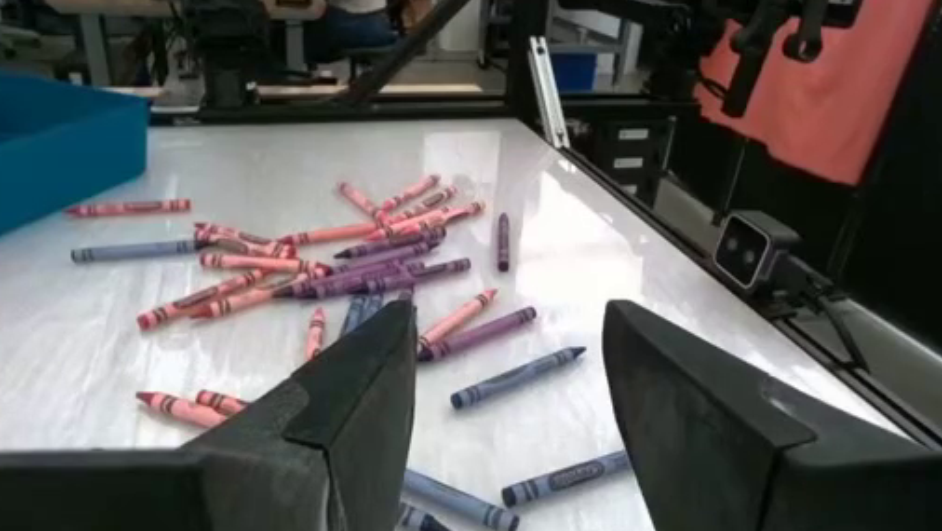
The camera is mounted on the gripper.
Going by the hand-eye camera, the hand must shift toward the blue crayon at pixel (570, 477) down.
Before approaching the blue-grey crayon at pixel (550, 362), the arm must first move 0.046 meters to the right and 0.144 meters down.
To reach the blue crayon at pixel (570, 477), the hand has to go right.
The range from the camera to the blue-grey crayon at pixel (550, 362) is 0.360 meters.
For the jaws to point directly at the pink crayon at pixel (170, 405), the camera frame direction is down.
